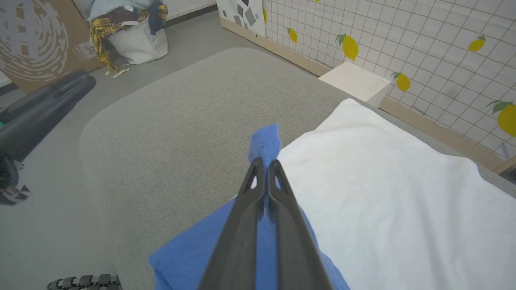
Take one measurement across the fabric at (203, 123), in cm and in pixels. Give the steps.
Real size ≈ 53.2 cm
Opposite edges: (101, 222), (274, 56)
Size in pixels = √((274 - 101)² + (222 - 56)²) = 240 px
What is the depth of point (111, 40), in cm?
131.1
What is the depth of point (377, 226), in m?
0.245
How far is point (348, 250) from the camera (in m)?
0.232
